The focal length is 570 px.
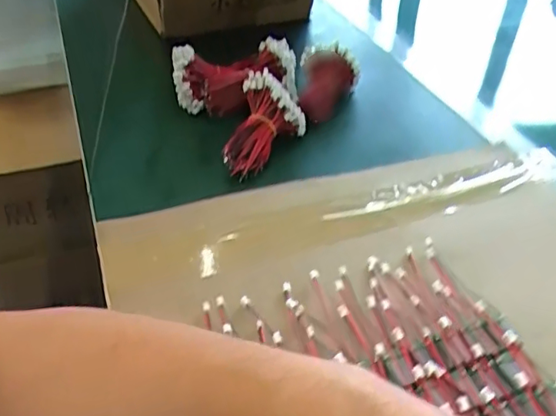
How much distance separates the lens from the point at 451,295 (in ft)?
1.311

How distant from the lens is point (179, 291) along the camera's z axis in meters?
0.435

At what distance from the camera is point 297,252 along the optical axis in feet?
1.472

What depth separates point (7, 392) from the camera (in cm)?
30.6

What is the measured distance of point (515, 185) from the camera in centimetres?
52.7

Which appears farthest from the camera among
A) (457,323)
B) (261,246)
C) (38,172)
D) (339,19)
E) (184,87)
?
(38,172)

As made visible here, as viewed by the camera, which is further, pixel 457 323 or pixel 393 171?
pixel 393 171

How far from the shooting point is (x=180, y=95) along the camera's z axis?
58.3 cm

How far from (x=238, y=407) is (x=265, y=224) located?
0.239 metres

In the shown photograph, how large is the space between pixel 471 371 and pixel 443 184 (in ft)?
0.702

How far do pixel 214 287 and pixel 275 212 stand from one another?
89 millimetres

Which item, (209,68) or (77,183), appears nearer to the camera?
(209,68)

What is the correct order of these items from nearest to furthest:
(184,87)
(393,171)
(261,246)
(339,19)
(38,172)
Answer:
(261,246) < (393,171) < (184,87) < (339,19) < (38,172)

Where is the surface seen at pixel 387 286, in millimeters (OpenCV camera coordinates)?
(78, 56, 404)

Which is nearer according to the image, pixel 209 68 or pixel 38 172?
pixel 209 68

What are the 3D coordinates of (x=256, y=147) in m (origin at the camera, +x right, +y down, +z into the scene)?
(-0.020, -0.056, 0.526)

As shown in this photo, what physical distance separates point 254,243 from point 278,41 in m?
0.234

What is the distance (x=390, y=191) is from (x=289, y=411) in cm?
30.6

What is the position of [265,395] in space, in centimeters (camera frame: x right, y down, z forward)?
(-0.5, 8.0, 24.3)

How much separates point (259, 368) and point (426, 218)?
26.8 cm

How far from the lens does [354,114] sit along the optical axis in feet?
2.053

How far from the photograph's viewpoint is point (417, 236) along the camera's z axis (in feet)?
1.520

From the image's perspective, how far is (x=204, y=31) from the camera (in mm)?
740
